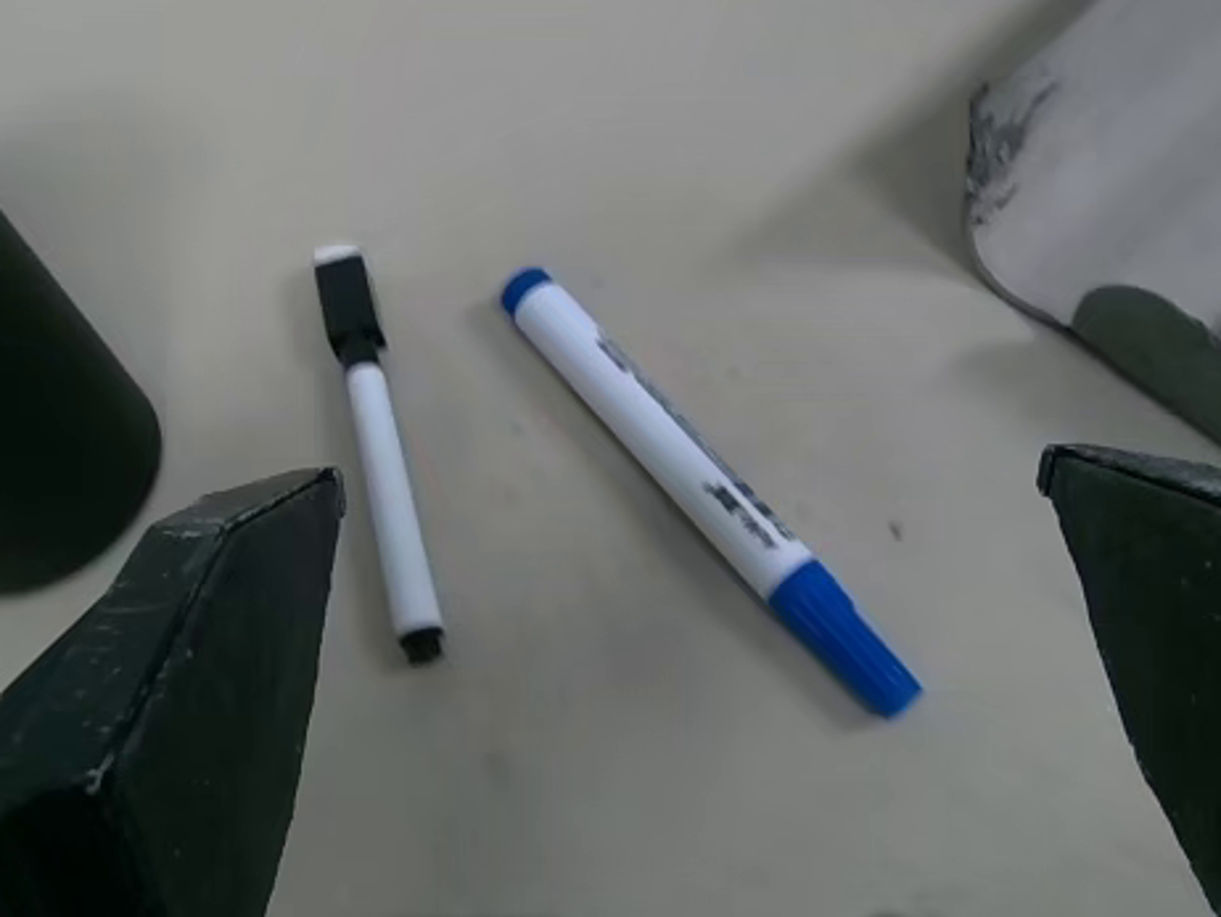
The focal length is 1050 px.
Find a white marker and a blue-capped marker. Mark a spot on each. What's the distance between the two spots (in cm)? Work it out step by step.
White marker: at (339, 268), depth ≈ 23.4 cm
Blue-capped marker: at (780, 569), depth ≈ 18.4 cm
Gap in the image plane ≈ 10.7 cm
Depth gap = 23.4 - 18.4 = 5.0 cm
Straight-line distance = √(gap in the image plane² + depth gap²) = √(10.7² + 5.0²) = 11.8 cm
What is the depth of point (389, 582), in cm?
19.6
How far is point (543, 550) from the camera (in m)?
0.207
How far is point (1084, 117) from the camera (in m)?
0.228
